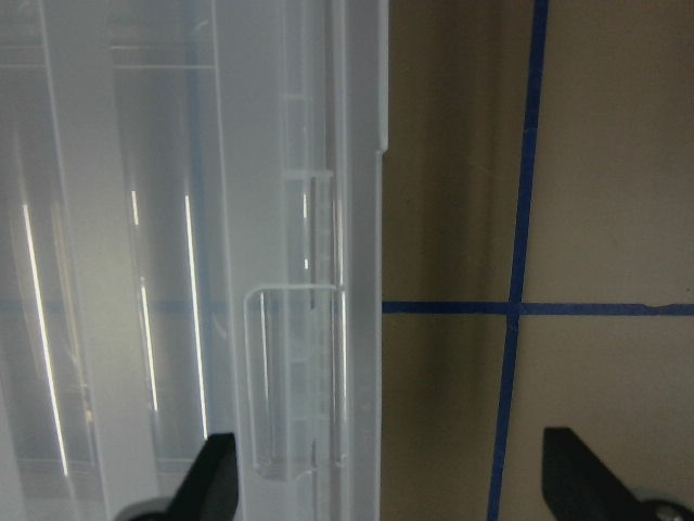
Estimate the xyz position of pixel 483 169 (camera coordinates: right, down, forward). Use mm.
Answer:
(98, -67, 367)

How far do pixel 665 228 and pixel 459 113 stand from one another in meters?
0.183

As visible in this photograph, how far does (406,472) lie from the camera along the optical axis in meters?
0.428

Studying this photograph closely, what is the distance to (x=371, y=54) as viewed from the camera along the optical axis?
185 millimetres

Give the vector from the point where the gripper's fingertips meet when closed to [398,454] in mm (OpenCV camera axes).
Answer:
(30, 104, 263)

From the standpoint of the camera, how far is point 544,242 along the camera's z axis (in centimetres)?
38.2

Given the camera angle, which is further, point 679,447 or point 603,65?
point 679,447

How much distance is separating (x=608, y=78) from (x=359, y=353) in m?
0.282

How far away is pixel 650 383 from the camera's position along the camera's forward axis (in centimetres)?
41.3

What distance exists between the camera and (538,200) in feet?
1.226

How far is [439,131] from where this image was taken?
359mm

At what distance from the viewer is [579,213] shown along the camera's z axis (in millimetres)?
377

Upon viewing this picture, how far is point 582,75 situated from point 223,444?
343 mm

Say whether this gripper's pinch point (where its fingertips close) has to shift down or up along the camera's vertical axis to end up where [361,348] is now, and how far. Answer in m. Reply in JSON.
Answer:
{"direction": "up", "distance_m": 0.021}

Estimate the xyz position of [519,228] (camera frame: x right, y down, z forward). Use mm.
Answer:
(129, -25, 378)

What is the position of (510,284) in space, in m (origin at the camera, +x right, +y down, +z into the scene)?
(0.125, 0.017, 0.389)

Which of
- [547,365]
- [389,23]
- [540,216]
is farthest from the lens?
[547,365]

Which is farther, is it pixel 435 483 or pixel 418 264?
pixel 435 483

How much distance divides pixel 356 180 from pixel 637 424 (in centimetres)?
37.0

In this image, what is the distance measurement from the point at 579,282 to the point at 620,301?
0.038m

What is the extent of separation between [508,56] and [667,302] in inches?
9.02

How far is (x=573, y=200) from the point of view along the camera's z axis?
0.374 meters

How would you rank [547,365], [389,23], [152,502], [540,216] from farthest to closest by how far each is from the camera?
[547,365], [540,216], [389,23], [152,502]

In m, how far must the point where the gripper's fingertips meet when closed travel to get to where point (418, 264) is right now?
0.234

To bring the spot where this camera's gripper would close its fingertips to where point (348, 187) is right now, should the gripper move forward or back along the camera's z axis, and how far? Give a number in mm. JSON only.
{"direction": "forward", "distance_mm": 37}

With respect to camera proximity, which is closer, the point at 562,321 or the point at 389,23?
the point at 389,23

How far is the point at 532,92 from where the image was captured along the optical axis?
35.4 cm
